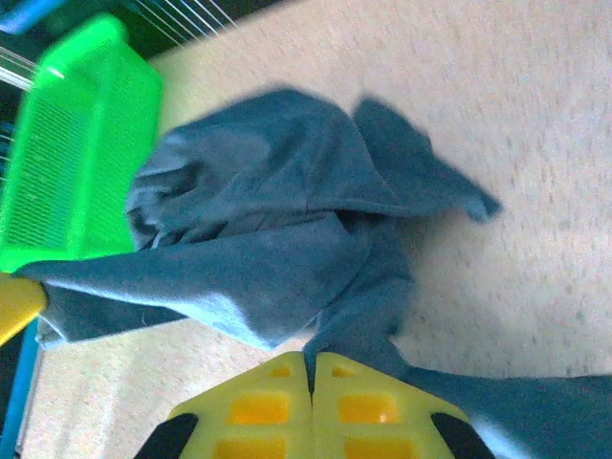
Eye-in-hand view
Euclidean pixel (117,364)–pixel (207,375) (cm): 17.3
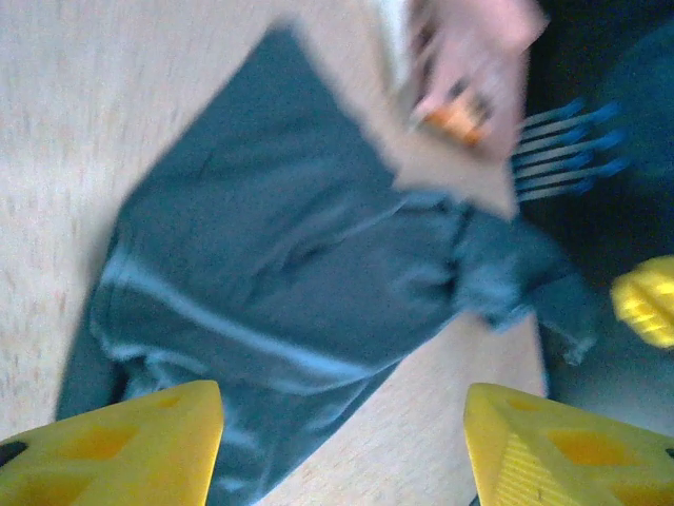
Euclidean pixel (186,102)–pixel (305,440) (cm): 25.0
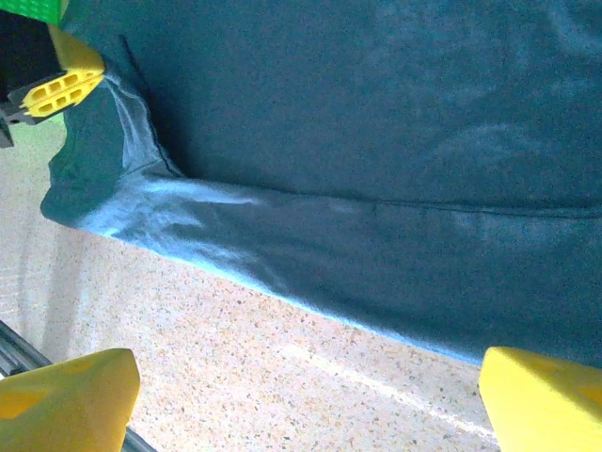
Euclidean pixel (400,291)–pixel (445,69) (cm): 13.2
